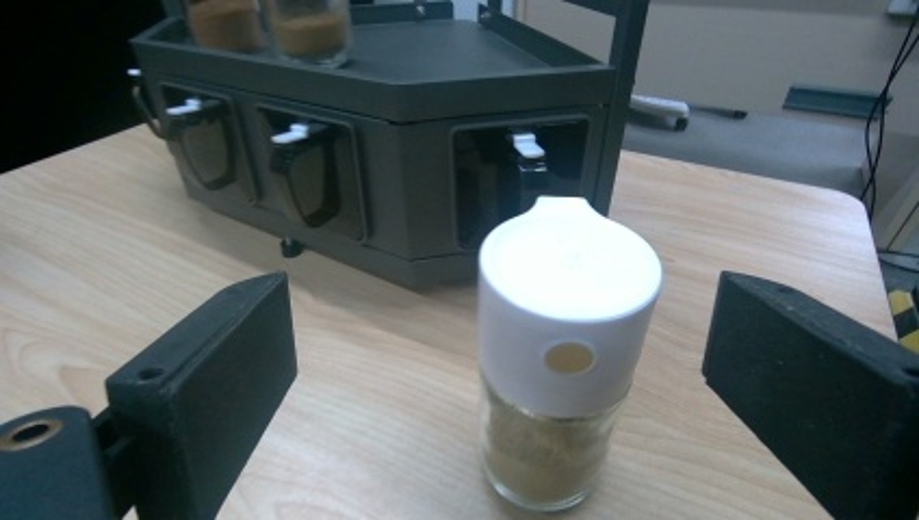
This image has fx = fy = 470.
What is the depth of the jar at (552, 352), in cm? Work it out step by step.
Real size ≈ 5.7 cm
Edge pixels: (479, 330), (632, 376)
Size in pixels = √((632 - 479)² + (376 - 330)²) = 160 px
Distance = focal length × real size / size in pixels = 470 × 5.7 / 160 = 16.7 cm
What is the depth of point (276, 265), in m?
0.392
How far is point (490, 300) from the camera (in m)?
0.161
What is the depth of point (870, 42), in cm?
123.1
